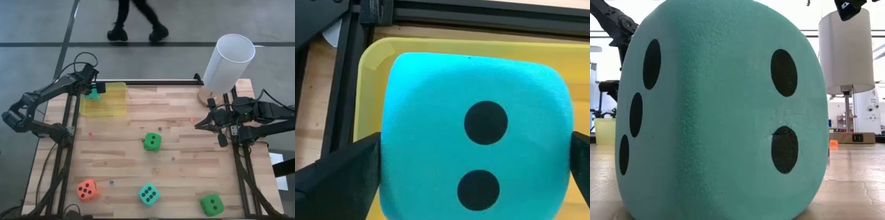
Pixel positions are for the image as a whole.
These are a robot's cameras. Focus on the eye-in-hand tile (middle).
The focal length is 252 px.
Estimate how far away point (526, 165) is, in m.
0.10
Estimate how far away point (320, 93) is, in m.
0.21
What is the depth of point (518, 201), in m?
0.10
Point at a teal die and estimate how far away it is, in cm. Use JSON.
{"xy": [475, 141], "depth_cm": 9.7}
